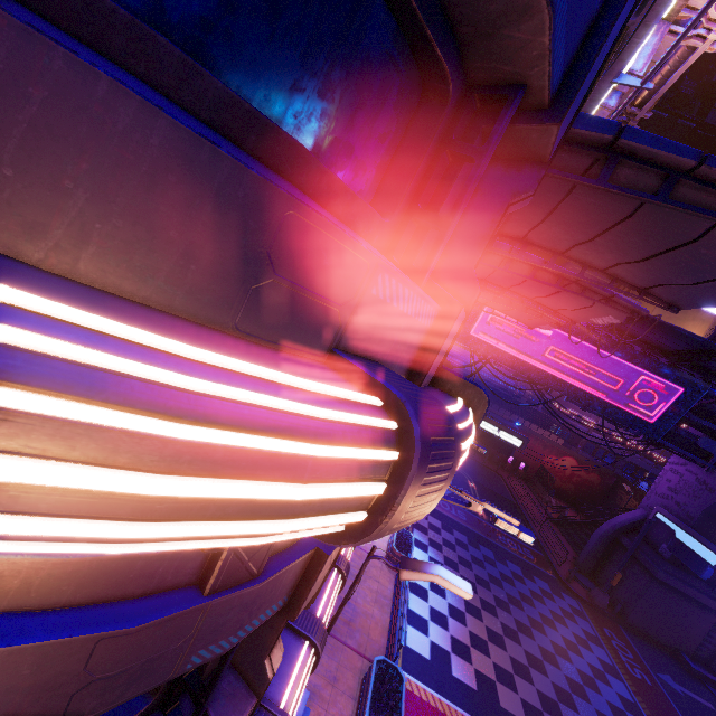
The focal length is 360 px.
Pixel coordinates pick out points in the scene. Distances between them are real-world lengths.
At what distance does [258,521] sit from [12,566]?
1.39 metres

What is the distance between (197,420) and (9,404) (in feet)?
1.26

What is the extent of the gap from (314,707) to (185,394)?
40.5ft

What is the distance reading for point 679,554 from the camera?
62.2 feet

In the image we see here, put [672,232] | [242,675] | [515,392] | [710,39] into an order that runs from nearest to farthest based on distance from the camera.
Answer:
[242,675], [672,232], [710,39], [515,392]

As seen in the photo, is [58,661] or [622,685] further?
[622,685]

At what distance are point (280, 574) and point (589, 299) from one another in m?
9.06

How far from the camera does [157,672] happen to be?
2.22 meters

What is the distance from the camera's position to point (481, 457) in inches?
1785

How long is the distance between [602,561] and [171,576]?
32.9 meters

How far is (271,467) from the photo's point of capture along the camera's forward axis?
1167 mm

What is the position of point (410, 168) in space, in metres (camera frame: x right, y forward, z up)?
(0.39, 2.68, 1.42)

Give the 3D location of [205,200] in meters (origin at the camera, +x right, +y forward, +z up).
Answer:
(-0.58, 1.37, 0.60)

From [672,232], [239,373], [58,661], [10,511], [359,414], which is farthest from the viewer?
[672,232]

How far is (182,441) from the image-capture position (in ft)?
3.20

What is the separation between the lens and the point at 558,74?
8.35 feet

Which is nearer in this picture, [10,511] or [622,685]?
[10,511]

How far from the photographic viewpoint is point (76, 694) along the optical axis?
74.6 inches

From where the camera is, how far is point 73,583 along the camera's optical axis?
183 centimetres

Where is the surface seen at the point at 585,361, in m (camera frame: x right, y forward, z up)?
(13.98, 21.98, -0.24)

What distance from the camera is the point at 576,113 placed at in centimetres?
312

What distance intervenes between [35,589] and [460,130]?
152 inches

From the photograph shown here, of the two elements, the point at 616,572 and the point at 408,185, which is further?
the point at 616,572
